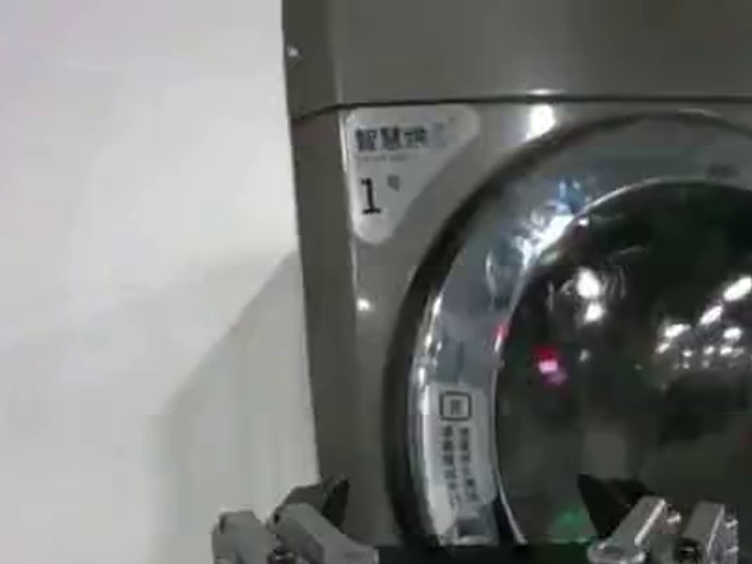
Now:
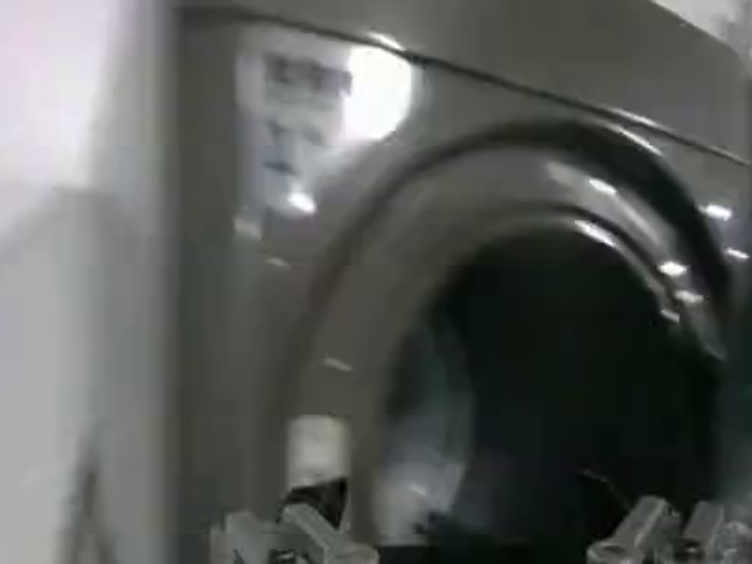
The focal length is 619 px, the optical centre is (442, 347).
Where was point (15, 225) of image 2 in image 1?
[261, 285]
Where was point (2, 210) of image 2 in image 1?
[252, 275]
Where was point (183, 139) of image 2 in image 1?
[309, 202]
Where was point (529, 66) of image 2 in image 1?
[590, 78]
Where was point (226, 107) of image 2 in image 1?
[333, 174]
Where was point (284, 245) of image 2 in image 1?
[381, 266]
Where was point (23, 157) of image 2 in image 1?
[262, 234]
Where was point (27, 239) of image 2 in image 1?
[269, 295]
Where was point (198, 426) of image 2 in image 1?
[332, 403]
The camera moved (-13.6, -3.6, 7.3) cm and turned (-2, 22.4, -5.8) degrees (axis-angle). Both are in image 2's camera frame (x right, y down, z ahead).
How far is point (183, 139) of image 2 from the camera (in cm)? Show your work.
In image 1: (309, 202)
Lens distortion: small
Corrected for the turn = (309, 202) rotated by (2, -22.4, 5.8) degrees = (35, 121)
Parallax in x = 35 - 183 = -148 px
Pixels from centre = 35 - 442 = -407 px
Depth = (focal length * move right - pixels from centre * move ahead) / parallax = (619 * (-13.6) - (-407) * 7.3) / (-148) = (-8418.4 - (-2971.1)) / (-148) = -5447.3 / (-148) = 36.8 cm
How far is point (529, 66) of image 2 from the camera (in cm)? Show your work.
In image 1: (590, 78)
Lens distortion: small
Corrected for the turn = (590, 78) rotated by (2, -22.4, 5.8) degrees = (373, 63)
Parallax in x = 373 - 529 = -156 px
Pixels from centre = 373 - 442 = -69 px
Depth = (focal length * move right - pixels from centre * move ahead) / parallax = (619 * (-13.6) - (-69) * 7.3) / (-156) = (-8418.4 - (-503.7)) / (-156) = -7914.7 / (-156) = 50.7 cm
